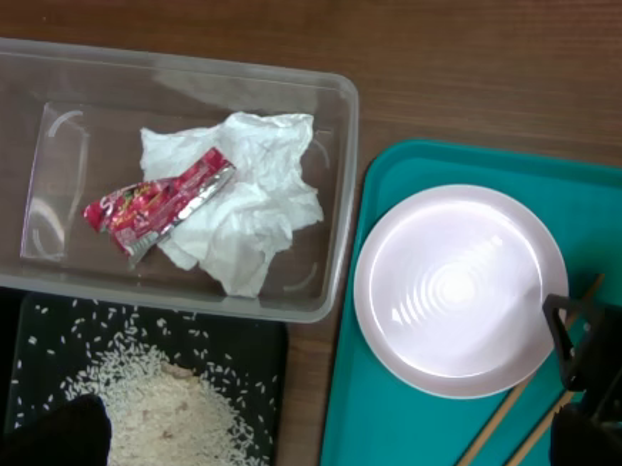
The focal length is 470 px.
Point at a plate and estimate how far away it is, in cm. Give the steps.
Position in the image: (460, 264)
Edges: (430, 392), (487, 189)
Apparent span = √((487 - 430)² + (392 - 189)²) = 211 px
True span ≈ 18.6 cm
Depth = focal length × true span / apparent span = 470 × 18.6 / 211 = 41.4 cm
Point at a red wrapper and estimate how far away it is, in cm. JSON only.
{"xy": [141, 211], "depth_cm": 40.4}
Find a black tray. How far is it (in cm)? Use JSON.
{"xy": [12, 321], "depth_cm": 42.6}
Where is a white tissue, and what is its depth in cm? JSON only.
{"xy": [231, 237], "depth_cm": 41.2}
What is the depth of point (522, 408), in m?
0.417
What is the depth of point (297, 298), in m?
0.430
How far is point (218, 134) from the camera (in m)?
0.424
